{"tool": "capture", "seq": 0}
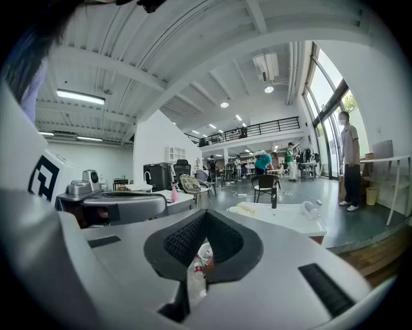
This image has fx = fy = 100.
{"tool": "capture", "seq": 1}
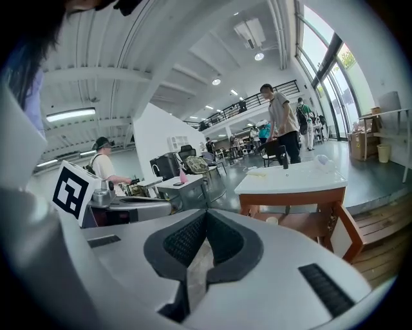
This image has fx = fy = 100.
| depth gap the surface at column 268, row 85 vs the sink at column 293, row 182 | 67 centimeters |
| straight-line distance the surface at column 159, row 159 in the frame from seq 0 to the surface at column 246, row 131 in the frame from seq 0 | 530 centimeters |
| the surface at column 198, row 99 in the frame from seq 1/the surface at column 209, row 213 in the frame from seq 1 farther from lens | The surface at column 198, row 99 in the frame from seq 1 |
